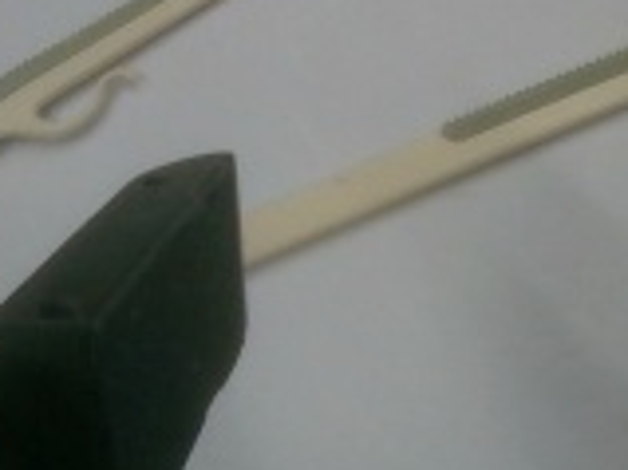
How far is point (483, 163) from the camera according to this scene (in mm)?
184

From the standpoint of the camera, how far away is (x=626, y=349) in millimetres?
164

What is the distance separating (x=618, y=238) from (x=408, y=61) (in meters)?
0.064

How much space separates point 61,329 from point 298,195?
12.6 cm

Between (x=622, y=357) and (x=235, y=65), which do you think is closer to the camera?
(x=622, y=357)

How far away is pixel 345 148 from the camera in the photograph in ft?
0.643

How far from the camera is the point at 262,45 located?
211mm

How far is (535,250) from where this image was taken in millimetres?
176

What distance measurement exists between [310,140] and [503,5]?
0.056m

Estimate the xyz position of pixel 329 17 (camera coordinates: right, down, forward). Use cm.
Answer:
(0.4, -5.3, 20.9)

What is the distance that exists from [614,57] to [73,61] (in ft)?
0.432

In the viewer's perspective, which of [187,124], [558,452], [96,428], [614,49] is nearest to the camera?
[96,428]

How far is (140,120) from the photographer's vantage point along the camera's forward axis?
0.213 m

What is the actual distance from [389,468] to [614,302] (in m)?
0.055

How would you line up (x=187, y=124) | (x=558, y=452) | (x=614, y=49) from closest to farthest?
1. (x=558, y=452)
2. (x=614, y=49)
3. (x=187, y=124)

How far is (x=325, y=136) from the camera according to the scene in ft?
0.650

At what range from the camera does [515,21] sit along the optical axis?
0.638 feet

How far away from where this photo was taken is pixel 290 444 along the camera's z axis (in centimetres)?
17.8

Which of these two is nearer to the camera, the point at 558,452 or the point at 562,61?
the point at 558,452

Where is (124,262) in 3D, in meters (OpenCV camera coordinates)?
(-0.016, 0.002, 0.079)

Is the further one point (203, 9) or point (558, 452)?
point (203, 9)

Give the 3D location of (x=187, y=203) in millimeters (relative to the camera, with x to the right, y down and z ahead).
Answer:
(-12, -3, 89)

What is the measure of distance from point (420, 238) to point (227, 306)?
9.3 centimetres
